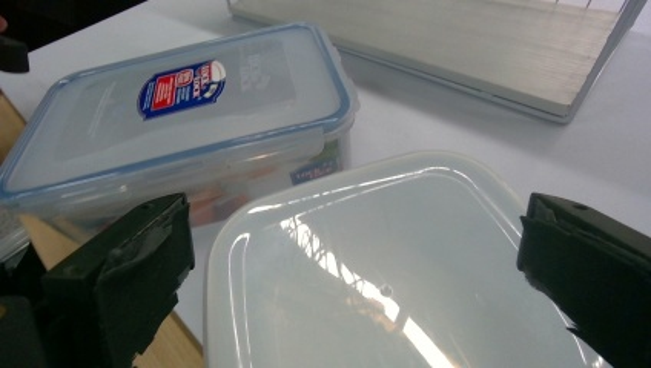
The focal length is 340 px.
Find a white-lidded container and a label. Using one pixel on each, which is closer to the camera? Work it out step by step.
White-lidded container: pixel (214, 118), depth: about 17.9 cm
Label: pixel (183, 88), depth: about 20.1 cm
Comparison: 17.9 < 20.1
Closer: white-lidded container
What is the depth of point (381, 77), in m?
0.302
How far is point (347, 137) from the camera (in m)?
0.185
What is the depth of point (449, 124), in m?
0.252
